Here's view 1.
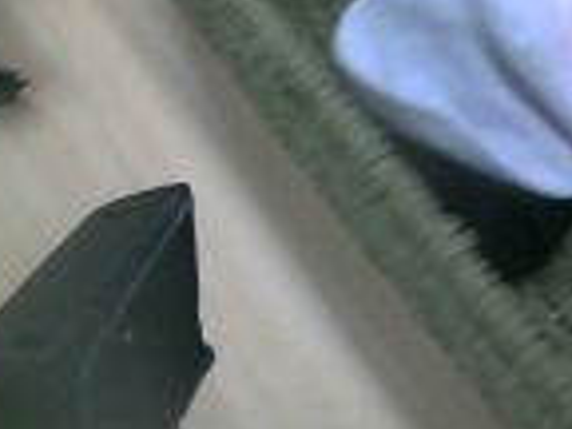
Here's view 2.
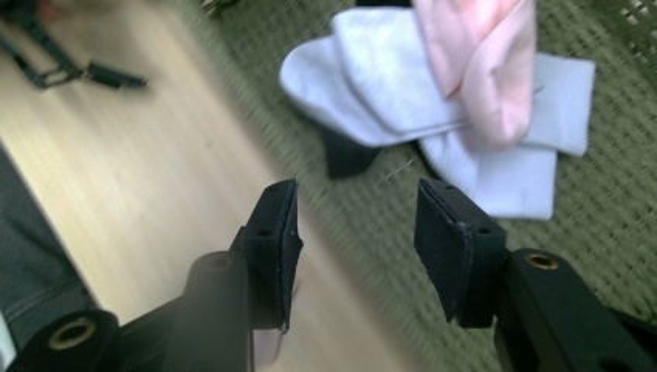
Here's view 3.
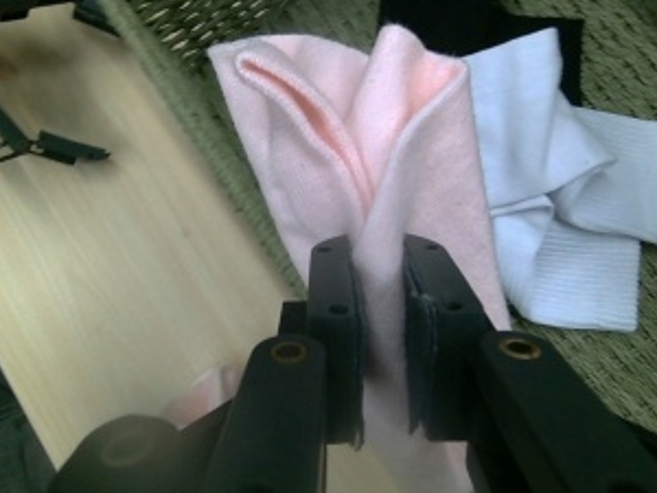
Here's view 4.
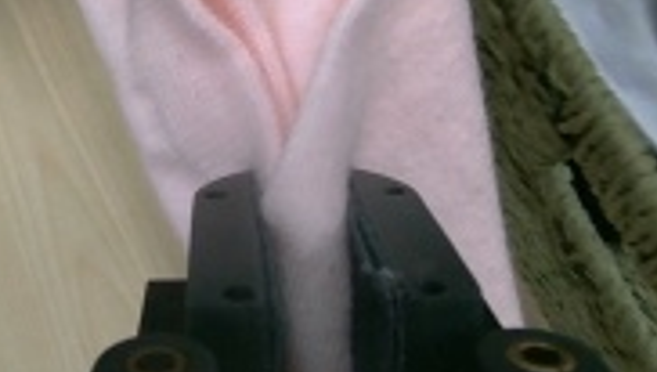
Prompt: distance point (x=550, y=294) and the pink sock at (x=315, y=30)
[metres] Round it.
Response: 0.16 m.

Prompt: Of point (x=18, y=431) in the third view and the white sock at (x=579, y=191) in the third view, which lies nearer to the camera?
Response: The white sock at (x=579, y=191) in the third view.

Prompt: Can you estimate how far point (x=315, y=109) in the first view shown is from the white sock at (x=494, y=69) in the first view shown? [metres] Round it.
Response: 0.10 m.

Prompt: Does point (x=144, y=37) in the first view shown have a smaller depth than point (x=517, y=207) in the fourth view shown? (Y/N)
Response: N.

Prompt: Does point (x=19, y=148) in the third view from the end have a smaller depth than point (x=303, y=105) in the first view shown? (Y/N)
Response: N.

